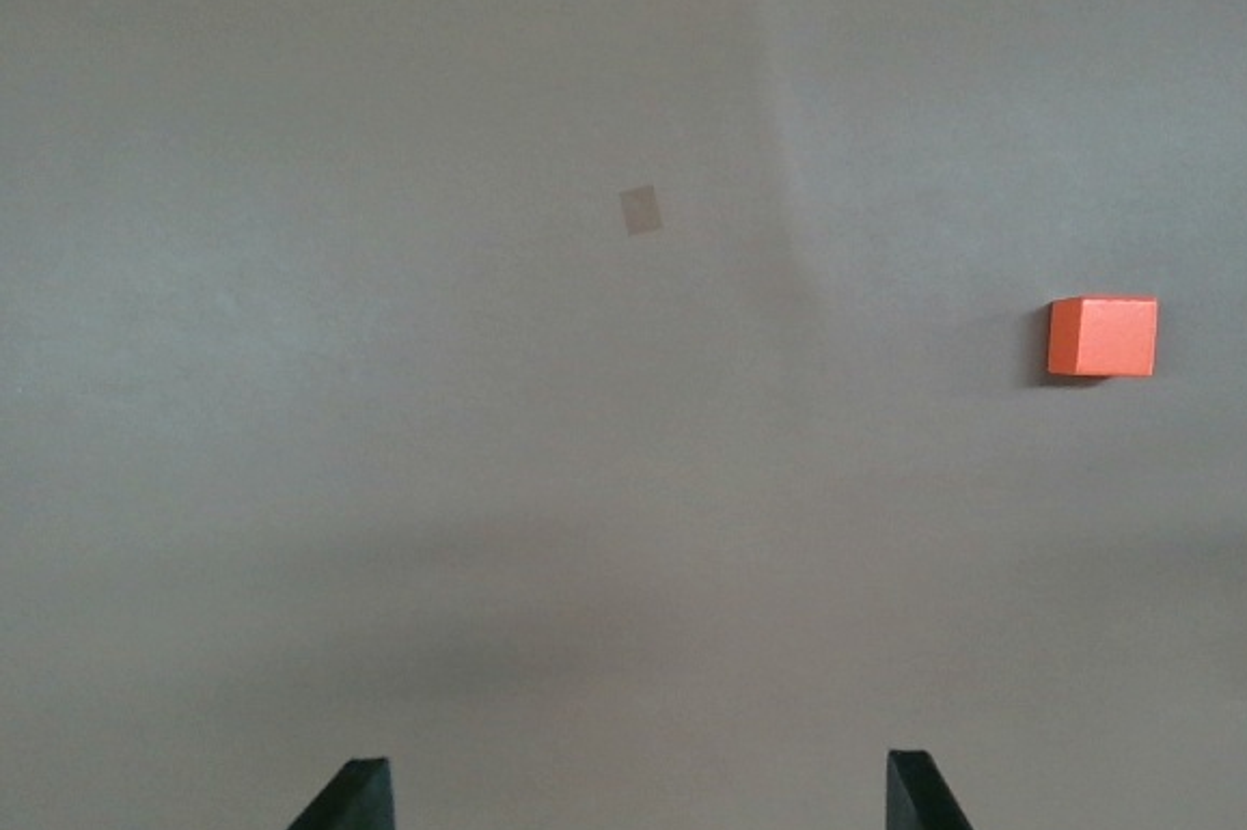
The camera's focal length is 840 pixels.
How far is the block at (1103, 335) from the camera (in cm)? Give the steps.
Actual span ≈ 5.0 cm
Edge pixels: (1103, 296), (1103, 376)
Apparent span = 376 - 296 = 80 px
Distance = focal length * actual span / apparent span = 840 * 5.0 / 80 = 52.5 cm
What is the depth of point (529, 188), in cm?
56.2
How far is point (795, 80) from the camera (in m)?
0.549
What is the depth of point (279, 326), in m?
0.577
